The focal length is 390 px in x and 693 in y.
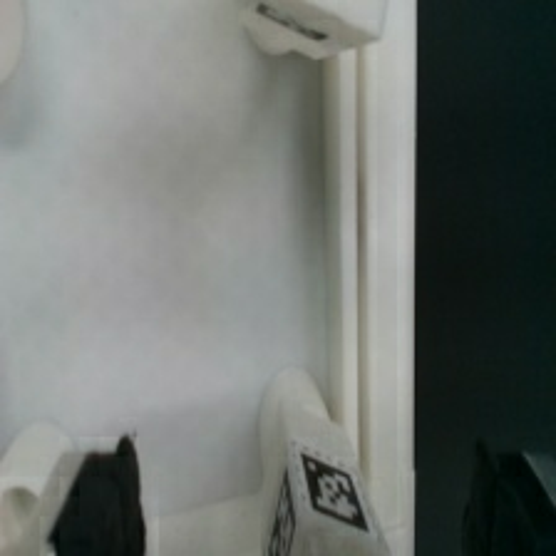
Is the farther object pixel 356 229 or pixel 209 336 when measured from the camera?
pixel 209 336

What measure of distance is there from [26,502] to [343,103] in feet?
0.526

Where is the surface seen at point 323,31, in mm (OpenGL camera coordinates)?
(11, 36, -102)

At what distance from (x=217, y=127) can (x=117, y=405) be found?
84 mm

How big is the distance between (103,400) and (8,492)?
40 mm

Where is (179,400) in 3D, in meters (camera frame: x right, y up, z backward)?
(-0.048, -0.033, -0.183)

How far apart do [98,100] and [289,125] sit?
79 millimetres

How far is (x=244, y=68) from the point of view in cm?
16.6

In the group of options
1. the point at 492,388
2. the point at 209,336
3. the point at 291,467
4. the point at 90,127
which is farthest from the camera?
the point at 492,388

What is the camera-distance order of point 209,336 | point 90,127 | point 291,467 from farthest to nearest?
point 209,336 → point 90,127 → point 291,467

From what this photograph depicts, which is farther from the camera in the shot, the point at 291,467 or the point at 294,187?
the point at 294,187

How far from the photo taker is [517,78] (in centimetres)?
18.7

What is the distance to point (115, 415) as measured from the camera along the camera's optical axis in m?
0.179

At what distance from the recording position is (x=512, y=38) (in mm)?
184

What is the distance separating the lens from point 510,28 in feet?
0.599

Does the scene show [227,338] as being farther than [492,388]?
No

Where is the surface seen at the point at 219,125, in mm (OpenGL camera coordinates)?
(-27, 36, -168)

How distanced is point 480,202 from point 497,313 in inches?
1.42

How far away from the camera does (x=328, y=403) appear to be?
0.192 m

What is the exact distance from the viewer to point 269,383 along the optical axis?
189 millimetres

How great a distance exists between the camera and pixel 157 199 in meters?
0.169

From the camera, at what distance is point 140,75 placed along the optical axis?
0.527 ft
